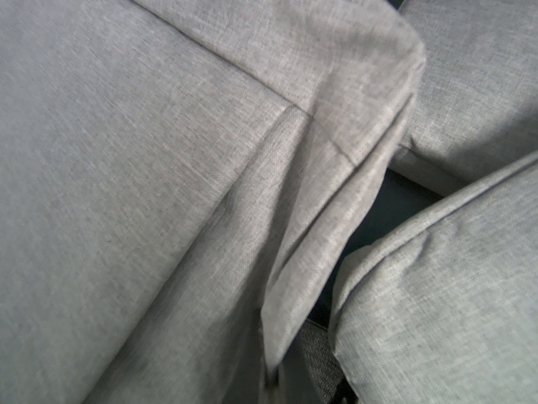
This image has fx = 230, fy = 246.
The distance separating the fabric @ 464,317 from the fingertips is 7.0 cm.
